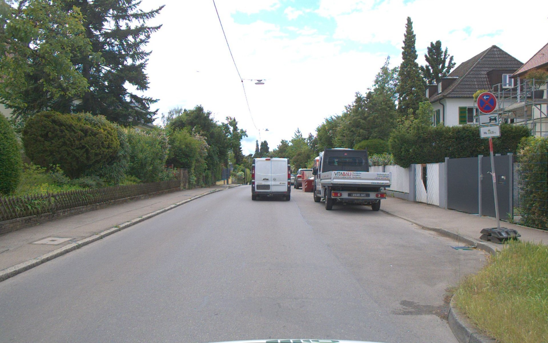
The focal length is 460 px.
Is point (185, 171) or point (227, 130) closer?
point (185, 171)

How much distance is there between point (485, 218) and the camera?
1245cm

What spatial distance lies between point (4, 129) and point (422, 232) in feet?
34.0

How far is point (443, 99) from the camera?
3704 cm

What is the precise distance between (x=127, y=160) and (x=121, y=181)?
0.87m

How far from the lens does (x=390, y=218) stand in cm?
1406

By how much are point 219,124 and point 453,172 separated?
113 feet

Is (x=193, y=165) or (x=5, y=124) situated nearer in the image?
(x=5, y=124)

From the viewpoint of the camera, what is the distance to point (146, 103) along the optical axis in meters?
30.3

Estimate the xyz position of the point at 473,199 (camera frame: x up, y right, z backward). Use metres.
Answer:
(-0.91, 5.96, -14.05)

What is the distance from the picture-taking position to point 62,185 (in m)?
15.3

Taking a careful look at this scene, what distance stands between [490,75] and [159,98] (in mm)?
26201

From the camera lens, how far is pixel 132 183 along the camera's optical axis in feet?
66.9

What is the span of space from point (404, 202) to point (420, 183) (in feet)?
3.66

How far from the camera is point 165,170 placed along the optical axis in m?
26.9

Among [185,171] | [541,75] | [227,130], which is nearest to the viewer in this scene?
[541,75]

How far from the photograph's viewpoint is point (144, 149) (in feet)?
72.4

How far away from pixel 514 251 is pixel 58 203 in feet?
36.3

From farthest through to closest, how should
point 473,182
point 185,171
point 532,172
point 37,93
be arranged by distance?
1. point 185,171
2. point 37,93
3. point 473,182
4. point 532,172

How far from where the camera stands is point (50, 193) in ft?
44.3

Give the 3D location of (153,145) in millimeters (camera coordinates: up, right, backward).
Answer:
(1132, -6366, -23461)

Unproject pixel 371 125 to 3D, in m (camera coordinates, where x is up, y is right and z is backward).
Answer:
(3.00, 6.75, -33.53)

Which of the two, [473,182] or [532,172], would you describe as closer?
[532,172]
